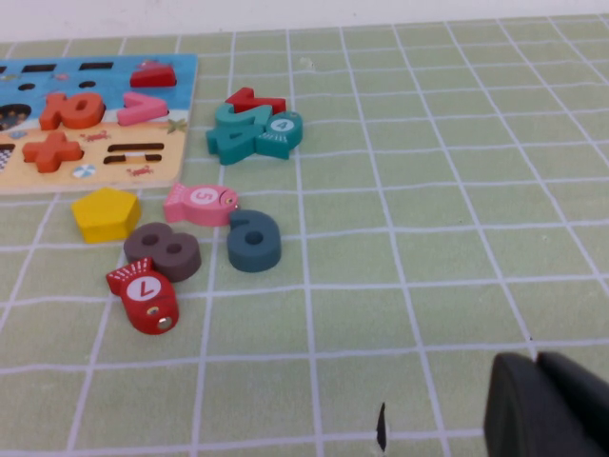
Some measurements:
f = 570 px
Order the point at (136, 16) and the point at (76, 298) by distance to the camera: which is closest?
the point at (76, 298)
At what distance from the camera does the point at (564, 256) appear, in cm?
approximately 28.9 centimeters
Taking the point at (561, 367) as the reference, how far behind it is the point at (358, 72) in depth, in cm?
approximately 32.6 centimeters
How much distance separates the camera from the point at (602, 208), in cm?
approximately 31.6 centimeters
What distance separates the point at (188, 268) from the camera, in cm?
approximately 27.6 centimeters
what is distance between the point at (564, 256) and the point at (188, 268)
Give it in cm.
approximately 18.6 centimeters
